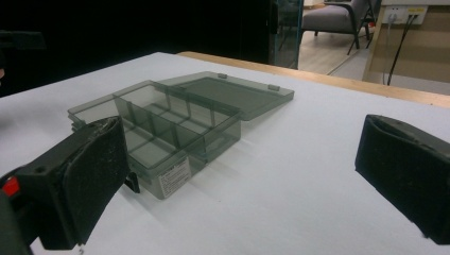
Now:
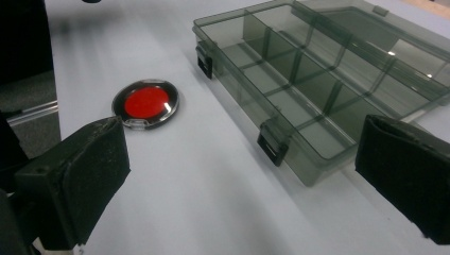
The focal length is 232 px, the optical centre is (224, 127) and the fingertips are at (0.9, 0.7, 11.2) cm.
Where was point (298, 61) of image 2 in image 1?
[151, 120]
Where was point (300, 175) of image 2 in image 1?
[156, 194]
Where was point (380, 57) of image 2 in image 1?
[206, 101]
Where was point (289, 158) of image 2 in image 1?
[148, 185]
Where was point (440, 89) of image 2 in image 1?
[235, 110]
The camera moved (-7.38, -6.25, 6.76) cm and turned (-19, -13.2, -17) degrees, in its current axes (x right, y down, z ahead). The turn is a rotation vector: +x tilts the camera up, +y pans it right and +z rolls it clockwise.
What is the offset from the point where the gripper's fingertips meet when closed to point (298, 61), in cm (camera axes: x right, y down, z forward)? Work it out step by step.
In image 1: (151, 120)
Lens distortion: small
Without the rotation = (151, 120) rotated by (19, 13.2, 17) degrees = (220, 28)
Shift in x = 220 - 298 = -78 px
Pixels from centre = 220 - 224 = -4 px
Depth = (focal length × move right - pixels from centre × move ahead) / shift = (232 × (-7.38) - (-4) × 6.76) / (-78) = (-1712.16 - (-27.04)) / (-78) = -1685.12 / (-78) = 21.6 cm
Right of the camera = (x - centre x) × depth / focal length = (298 - 224) × 21.6 / 232 = 6.9 cm
Down from the camera = (y - centre y) × depth / focal length = (61 - 127) × 21.6 / 232 = -6.1 cm
Offset = (right, down, depth) - fingertips = (6.9, -6.1, 21.6) - (0.9, 0.7, 11.2) = (6.0, -6.8, 10.4) cm
If I closed now, would that point be between the fingertips? no
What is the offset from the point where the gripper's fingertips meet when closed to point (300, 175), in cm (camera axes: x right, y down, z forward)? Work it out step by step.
In image 1: (156, 194)
Lens distortion: small
Without the rotation = (156, 194) rotated by (19, 13.2, 17) degrees = (208, 101)
Shift in x = 208 - 300 = -92 px
Pixels from centre = 208 - 224 = -16 px
Depth = (focal length × move right - pixels from centre × move ahead) / shift = (232 × (-7.38) - (-16) × 6.76) / (-92) = (-1712.16 - (-108.16)) / (-92) = -1604 / (-92) = 17.4 cm
Right of the camera = (x - centre x) × depth / focal length = (300 - 224) × 17.4 / 232 = 5.7 cm
Down from the camera = (y - centre y) × depth / focal length = (175 - 127) × 17.4 / 232 = 3.6 cm
Offset = (right, down, depth) - fingertips = (5.7, 3.6, 17.4) - (0.9, 0.7, 11.2) = (4.8, 2.9, 6.2) cm
If I closed now, would that point be between the fingertips? no
